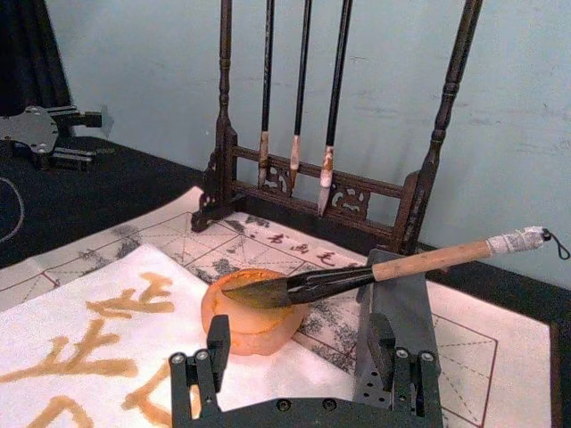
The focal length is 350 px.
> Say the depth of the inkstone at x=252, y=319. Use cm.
30.2 centimetres, roughly.
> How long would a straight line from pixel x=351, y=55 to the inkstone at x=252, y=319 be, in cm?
Looks like 35.0 centimetres.
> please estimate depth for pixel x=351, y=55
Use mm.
Around 450 millimetres.
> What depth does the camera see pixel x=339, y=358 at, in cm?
Roughly 28.4 centimetres.
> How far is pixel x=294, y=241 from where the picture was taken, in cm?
About 45.4 centimetres.
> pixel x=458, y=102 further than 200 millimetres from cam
Yes
